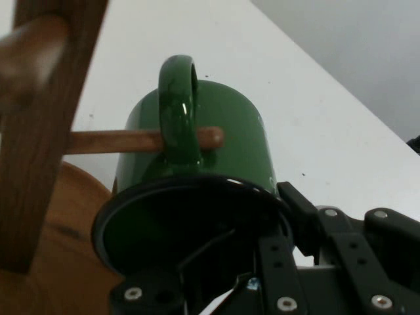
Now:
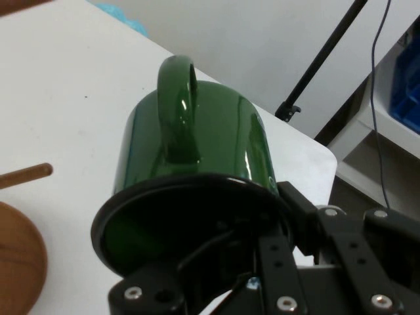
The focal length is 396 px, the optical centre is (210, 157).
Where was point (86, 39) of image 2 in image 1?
[215, 9]
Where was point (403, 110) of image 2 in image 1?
out of view
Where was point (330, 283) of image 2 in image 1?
on the gripper
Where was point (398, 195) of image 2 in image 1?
out of view
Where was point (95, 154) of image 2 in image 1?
hidden
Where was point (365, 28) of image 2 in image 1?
out of view
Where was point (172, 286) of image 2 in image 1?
on the gripper
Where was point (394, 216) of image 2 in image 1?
on the gripper
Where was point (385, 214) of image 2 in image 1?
on the gripper
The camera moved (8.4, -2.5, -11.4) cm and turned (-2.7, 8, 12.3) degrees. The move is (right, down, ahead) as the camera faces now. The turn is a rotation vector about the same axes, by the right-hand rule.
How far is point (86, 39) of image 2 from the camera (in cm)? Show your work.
In image 1: (215, 9)
Lens distortion: small
With the camera's turn undone = (215, 9) rotated by (2.7, -8, -12.3) degrees = (125, -6)
Shift in y = -6 - 39 = -45 px
Pixels from centre = -6 - 157 = -163 px
Depth = (focal length * move down - pixels from centre * move ahead) / shift = (396 * (-2.5) - (-163) * (-11.4)) / (-45) = (-990 - 1858.2) / (-45) = -2848.2 / (-45) = 63.3 cm
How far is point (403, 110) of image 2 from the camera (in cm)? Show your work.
In image 1: out of view, so can't triangulate
Depth: about 124.9 cm
